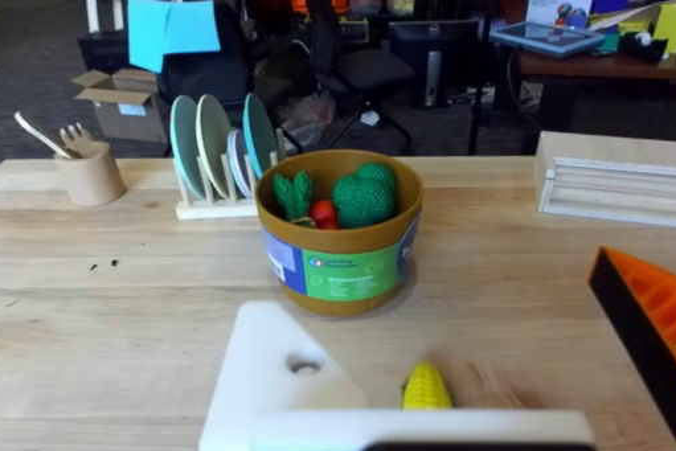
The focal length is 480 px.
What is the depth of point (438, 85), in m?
3.25
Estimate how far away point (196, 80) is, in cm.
187.2
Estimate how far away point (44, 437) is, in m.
0.32
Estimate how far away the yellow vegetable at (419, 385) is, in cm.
32.8
